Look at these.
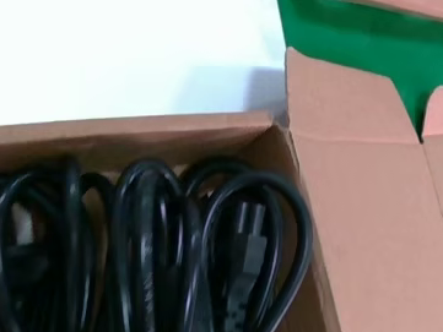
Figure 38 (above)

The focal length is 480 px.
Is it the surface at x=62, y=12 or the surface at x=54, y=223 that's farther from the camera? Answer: surface at x=62, y=12
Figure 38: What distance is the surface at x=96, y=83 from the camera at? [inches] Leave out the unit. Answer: 9.2
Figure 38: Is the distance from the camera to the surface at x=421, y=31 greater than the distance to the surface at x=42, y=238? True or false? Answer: true
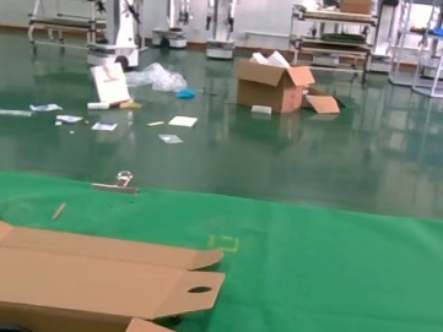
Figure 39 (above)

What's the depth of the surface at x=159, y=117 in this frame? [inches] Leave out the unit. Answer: 155.0
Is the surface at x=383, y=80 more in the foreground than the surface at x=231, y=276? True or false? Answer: false
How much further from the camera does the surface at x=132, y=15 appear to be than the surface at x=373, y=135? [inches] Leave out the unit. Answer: 54.5
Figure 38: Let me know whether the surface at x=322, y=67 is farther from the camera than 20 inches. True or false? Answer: false
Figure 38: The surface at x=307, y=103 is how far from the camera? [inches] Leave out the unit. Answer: 9.5
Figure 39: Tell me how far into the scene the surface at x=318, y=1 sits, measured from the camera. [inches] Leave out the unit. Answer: 229.0
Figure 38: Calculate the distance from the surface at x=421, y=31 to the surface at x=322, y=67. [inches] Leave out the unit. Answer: 6.3
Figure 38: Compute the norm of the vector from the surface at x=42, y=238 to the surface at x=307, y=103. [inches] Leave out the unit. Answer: 5.4
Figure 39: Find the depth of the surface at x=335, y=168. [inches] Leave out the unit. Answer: 126.6
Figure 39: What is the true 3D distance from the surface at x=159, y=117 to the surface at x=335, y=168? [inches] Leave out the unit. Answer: 59.2
